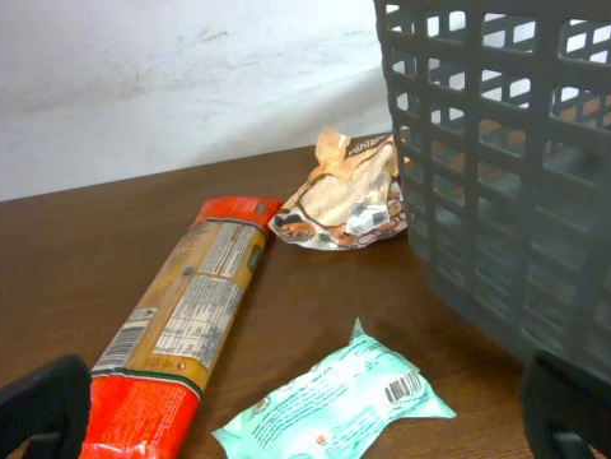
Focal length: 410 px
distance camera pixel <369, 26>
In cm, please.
~54.3 centimetres
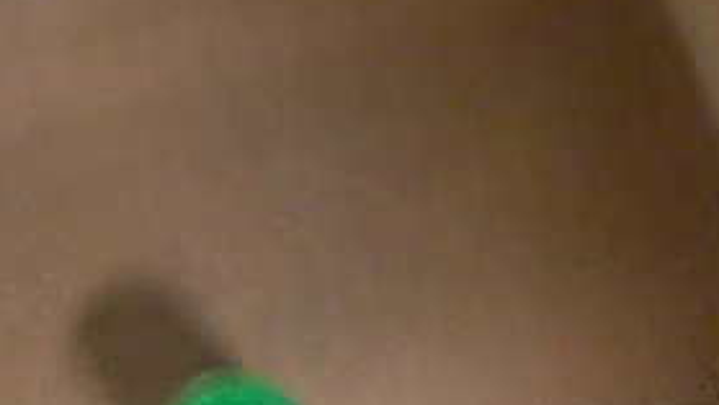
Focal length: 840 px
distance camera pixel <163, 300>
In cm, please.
~44.2 centimetres
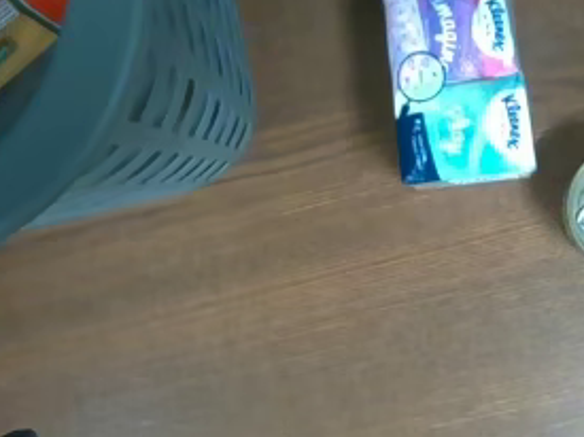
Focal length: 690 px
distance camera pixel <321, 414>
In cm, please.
~44.0 centimetres
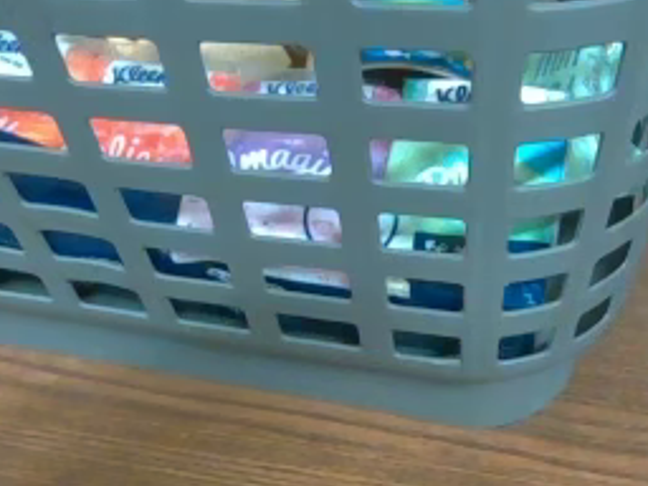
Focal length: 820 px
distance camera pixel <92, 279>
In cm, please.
~27.3 centimetres
